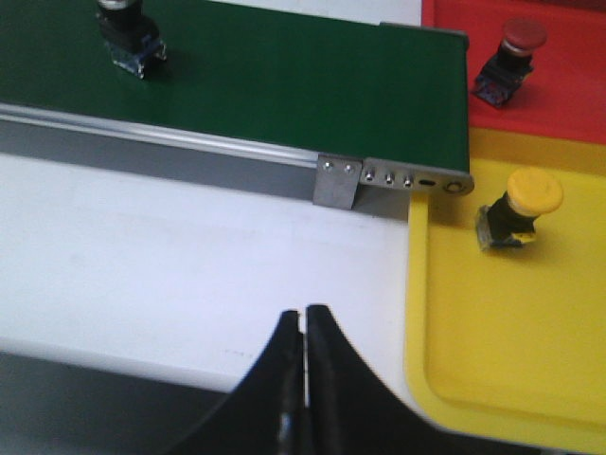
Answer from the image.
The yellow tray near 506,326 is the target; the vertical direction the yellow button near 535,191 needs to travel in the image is down.
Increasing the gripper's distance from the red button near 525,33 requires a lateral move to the left.
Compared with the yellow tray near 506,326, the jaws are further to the left in the image.
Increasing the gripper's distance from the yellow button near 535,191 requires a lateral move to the left.
